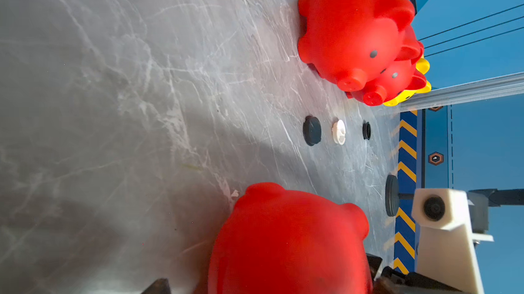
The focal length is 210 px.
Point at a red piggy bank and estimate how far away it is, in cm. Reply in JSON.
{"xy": [357, 18], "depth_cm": 19.3}
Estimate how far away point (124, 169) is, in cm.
11.4
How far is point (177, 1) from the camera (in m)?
0.14
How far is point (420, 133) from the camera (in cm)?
80.2
